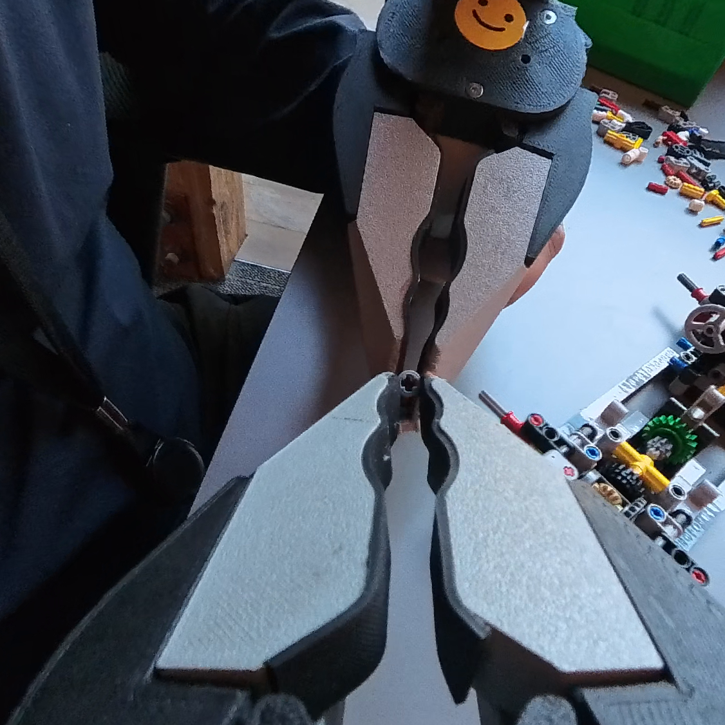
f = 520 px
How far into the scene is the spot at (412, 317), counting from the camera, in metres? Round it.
0.27
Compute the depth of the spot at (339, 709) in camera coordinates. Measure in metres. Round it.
0.15
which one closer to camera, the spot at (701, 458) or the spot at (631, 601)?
spot at (631, 601)
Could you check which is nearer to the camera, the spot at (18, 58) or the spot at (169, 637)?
spot at (169, 637)
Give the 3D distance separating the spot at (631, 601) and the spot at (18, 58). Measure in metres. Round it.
0.25
